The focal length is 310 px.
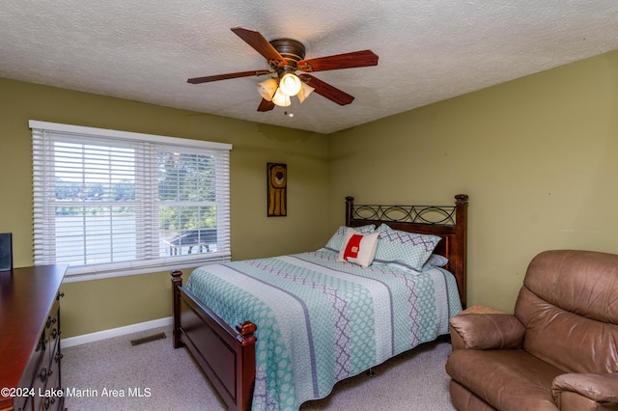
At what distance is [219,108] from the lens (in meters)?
3.52

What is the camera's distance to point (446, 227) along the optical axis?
10.3 ft

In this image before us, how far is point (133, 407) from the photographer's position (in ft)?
6.95

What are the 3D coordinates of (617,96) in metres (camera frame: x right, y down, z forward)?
(2.18, -0.77, 2.18)

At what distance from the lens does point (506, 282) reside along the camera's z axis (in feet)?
9.11

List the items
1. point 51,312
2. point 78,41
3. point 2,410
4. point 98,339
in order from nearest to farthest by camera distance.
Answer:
point 2,410 < point 51,312 < point 78,41 < point 98,339

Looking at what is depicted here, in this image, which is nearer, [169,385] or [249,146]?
[169,385]

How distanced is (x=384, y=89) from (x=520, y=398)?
8.24ft

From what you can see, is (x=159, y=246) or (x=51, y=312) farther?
(x=159, y=246)

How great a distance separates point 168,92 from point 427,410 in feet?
11.2

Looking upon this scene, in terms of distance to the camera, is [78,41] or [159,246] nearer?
[78,41]

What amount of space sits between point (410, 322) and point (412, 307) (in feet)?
0.40

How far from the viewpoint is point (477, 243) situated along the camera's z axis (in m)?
2.99

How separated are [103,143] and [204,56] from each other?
160cm

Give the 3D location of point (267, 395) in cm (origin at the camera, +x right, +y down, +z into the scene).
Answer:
(-23, 107, 174)

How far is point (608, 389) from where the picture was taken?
1281mm

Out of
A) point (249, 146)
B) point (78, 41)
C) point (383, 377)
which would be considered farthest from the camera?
point (249, 146)

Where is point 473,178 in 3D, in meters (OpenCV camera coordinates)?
(1.61, -0.26, 3.03)

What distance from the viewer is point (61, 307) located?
9.62ft

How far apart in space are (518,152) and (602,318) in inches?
56.7

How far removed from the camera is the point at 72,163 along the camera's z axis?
9.66ft

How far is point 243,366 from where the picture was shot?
5.64 ft

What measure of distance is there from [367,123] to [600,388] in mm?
3448
